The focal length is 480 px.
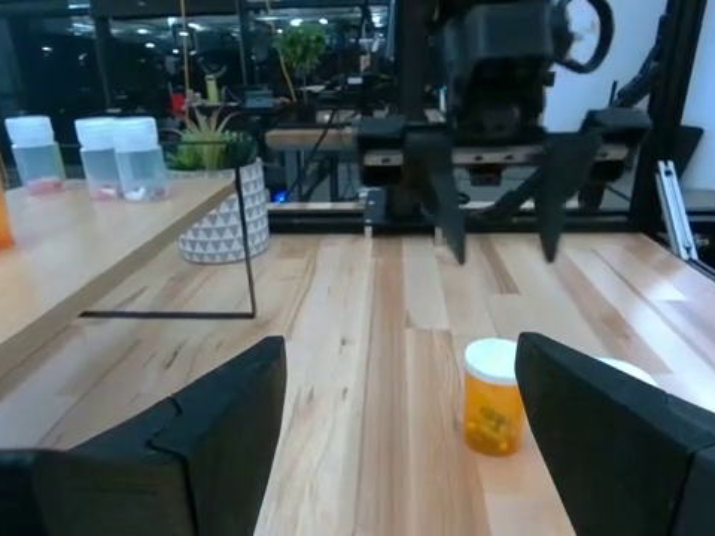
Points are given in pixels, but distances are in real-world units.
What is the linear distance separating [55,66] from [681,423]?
4140 mm

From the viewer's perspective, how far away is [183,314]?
51.5 centimetres

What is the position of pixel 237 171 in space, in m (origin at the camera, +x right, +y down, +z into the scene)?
(-0.123, -0.098, 0.493)

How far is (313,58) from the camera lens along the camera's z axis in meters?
2.24

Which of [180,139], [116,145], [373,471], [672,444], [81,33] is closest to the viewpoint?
[672,444]

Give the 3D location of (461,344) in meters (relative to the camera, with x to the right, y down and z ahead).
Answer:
(0.096, 0.071, 0.449)

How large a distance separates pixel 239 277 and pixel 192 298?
70 mm

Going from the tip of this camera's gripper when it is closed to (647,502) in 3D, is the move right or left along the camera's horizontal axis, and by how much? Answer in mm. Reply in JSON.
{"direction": "right", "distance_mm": 30}

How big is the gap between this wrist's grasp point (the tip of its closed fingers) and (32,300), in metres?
0.19

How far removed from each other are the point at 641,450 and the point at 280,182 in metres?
2.36

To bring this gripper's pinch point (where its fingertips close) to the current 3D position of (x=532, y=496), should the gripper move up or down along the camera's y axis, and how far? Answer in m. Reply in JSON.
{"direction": "down", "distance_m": 0.117}

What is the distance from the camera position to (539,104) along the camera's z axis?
309 mm

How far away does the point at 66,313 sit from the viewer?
21.7cm

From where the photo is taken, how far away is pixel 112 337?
47.5cm

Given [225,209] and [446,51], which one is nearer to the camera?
[446,51]

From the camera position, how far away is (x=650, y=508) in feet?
0.21

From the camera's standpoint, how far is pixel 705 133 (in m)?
3.42

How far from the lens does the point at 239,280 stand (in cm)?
59.3

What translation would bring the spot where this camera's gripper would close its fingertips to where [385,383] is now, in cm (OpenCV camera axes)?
(1.3, 7.4, 28.6)

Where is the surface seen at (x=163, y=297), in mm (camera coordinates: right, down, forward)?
(-226, 34, 557)

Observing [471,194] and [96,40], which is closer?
[471,194]

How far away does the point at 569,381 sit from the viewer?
8.4cm

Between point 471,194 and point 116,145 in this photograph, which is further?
point 471,194

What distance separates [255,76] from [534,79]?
10.950 ft

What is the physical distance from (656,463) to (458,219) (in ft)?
0.78

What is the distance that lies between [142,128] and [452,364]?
313 mm

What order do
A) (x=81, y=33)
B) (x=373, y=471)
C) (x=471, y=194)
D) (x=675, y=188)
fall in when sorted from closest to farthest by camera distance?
(x=373, y=471), (x=675, y=188), (x=471, y=194), (x=81, y=33)
